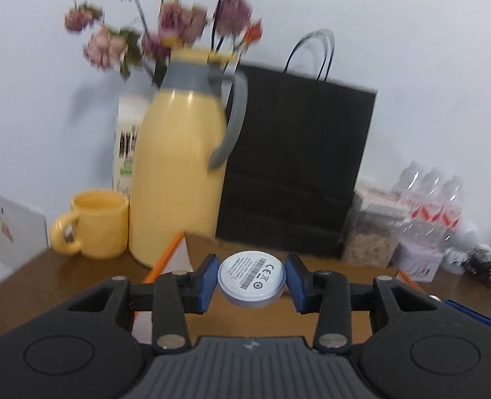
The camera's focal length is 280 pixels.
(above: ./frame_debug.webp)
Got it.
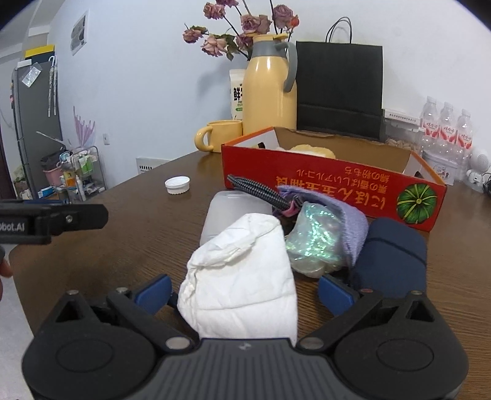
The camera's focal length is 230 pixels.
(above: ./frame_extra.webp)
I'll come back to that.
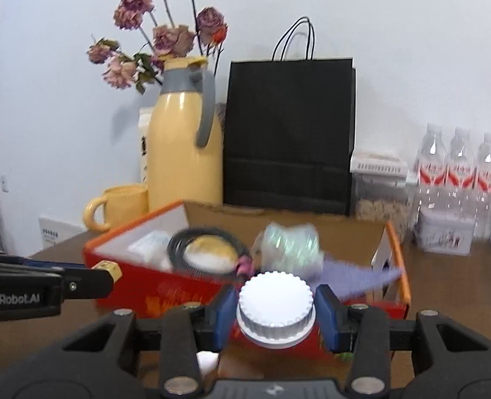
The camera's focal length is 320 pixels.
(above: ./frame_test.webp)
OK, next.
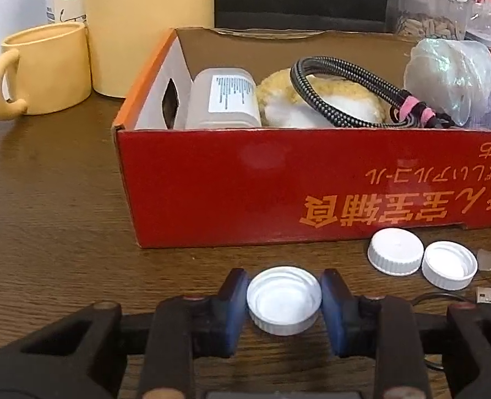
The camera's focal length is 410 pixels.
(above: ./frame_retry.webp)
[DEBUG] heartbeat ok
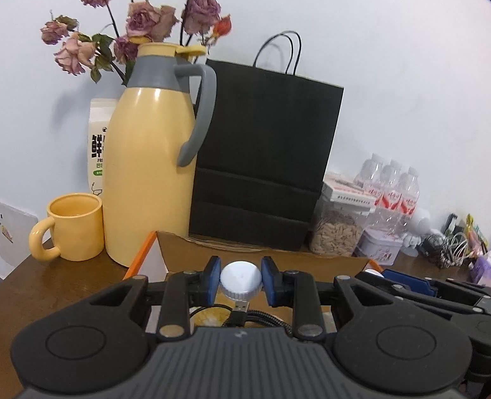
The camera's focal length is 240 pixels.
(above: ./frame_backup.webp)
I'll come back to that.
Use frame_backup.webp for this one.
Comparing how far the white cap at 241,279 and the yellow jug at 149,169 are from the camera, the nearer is the white cap.
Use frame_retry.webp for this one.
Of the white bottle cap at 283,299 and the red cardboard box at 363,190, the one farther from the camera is the red cardboard box.
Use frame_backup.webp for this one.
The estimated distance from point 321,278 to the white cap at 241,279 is 0.25 meters.
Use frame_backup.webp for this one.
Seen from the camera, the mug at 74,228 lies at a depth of 0.27 meters.
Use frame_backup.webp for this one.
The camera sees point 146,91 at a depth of 0.25 meters.
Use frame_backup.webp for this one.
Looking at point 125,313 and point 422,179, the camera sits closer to point 125,313.
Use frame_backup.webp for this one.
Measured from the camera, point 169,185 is 0.29 meters away.
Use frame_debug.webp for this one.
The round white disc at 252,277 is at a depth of 0.13 meters.
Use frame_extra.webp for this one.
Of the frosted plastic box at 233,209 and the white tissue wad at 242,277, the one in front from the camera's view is the white tissue wad.
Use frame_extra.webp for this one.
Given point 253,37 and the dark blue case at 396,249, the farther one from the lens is point 253,37.
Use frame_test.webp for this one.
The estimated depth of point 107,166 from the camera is 0.94 meters.
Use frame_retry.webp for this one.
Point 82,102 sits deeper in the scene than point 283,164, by 0.21 meters.
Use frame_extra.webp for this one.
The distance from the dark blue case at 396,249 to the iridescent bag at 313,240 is 0.08 meters.
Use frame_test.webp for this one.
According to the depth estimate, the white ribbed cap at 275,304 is 0.13 meters from the camera.
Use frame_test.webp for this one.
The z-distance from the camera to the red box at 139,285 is 0.29 meters.
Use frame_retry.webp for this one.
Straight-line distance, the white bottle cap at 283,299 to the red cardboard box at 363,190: 0.08 meters.
